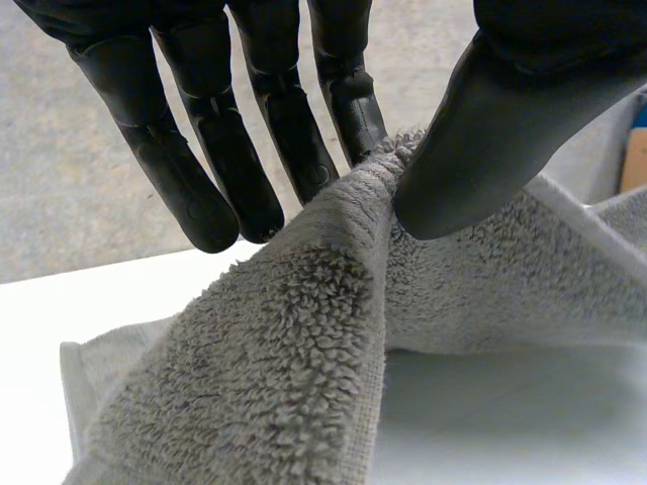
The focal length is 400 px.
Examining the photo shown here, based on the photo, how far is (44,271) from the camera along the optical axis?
23.23 inches

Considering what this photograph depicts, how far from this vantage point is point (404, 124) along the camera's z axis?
2.776ft

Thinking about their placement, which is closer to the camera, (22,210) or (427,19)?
(22,210)

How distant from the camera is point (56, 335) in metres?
0.41

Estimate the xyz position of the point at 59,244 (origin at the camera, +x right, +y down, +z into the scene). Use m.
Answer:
(-0.399, -0.003, 0.592)

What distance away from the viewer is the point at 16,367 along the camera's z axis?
0.36 meters

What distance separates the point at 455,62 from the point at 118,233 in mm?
771

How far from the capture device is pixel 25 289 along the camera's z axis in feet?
1.79

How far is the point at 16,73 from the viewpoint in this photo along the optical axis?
52.5 centimetres

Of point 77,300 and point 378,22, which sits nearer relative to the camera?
point 77,300

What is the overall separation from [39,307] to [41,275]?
0.428 feet

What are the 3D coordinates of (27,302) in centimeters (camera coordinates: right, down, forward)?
(-37.7, 7.2, 50.0)

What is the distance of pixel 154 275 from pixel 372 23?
23.86 inches

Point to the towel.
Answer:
[293,365]

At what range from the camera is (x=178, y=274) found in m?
0.58

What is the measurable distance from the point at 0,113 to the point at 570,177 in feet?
4.38

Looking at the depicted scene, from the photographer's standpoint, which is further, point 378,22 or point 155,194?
point 378,22

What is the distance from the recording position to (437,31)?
32.80 inches
